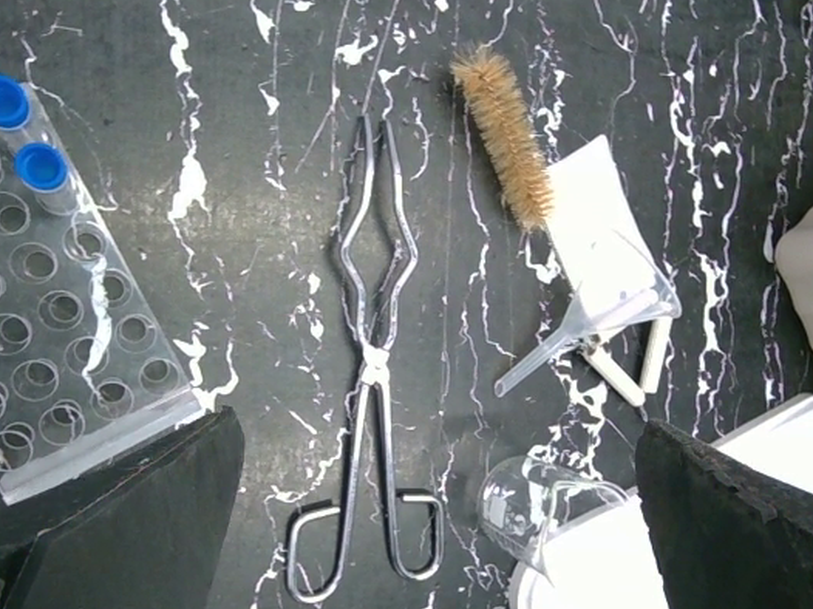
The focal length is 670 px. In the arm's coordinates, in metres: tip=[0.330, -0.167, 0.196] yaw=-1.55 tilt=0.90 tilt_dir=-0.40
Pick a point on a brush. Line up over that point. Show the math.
Brush: at (481, 68)
Going straight down, the gripper lands at: (258, 353)
Error right in the image ≈ 0.102 m
Error up in the image ≈ 0.135 m
Image right, in the arm's axes = (cos(yaw), sin(yaw)) = (cos(-1.55), sin(-1.55)) = (0.021, -1.000)
Image up, in the arm's axes = (-sin(yaw), cos(yaw)) = (1.000, 0.021)
Move = error right · image right + error up · image up = 0.102 · (0.021, -1.000) + 0.135 · (1.000, 0.021) = (0.137, -0.099) m
New position = tip + move = (0.330, -0.167) + (0.137, -0.099) = (0.467, -0.266) m
Distance to move = √(0.137² + (-0.099)²) = 0.169 m
Lined up before the move (within 0.02 m)? 0.169 ≥ 0.02, so no
